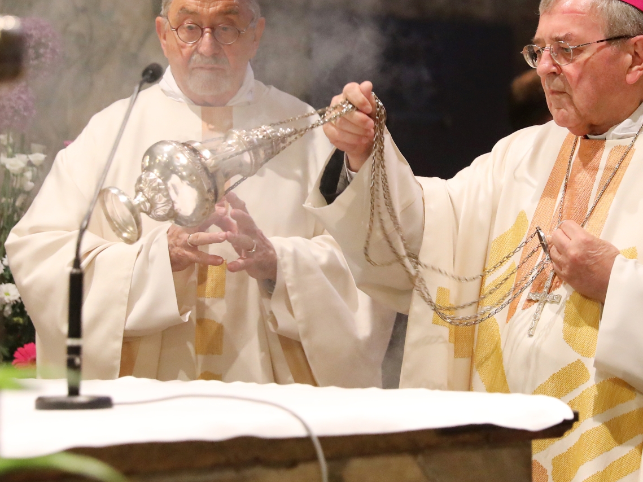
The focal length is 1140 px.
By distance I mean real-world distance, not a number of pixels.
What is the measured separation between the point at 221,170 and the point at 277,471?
1165mm

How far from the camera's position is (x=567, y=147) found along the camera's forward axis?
3.53 meters

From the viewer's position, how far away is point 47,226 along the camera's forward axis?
11.9 ft

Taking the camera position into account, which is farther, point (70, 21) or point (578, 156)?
point (70, 21)

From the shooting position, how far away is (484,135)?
527 centimetres

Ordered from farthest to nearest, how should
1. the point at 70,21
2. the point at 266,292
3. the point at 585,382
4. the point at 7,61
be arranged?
the point at 70,21, the point at 266,292, the point at 585,382, the point at 7,61

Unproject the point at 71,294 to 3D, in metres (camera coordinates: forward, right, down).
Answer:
(2.05, -0.44, 0.10)

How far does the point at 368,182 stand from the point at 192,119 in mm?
858

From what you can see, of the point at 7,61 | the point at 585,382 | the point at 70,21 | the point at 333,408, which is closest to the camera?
the point at 7,61

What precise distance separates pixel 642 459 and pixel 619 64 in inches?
45.0

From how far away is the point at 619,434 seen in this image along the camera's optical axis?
298 cm

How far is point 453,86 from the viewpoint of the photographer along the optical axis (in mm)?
5237

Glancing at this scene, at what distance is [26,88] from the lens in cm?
432

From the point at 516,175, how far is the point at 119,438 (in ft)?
7.20

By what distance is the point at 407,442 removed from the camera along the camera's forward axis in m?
1.90

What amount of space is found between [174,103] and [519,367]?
5.04 ft

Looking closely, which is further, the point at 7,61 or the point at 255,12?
the point at 255,12

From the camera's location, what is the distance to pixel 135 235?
2.78 m

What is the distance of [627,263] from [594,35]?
749 mm

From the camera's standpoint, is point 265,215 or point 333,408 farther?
point 265,215

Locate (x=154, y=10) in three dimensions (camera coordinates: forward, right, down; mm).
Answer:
(4786, -698, -964)

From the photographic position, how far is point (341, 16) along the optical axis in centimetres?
483

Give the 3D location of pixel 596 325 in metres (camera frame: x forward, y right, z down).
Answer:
(3.08, 0.75, 0.23)
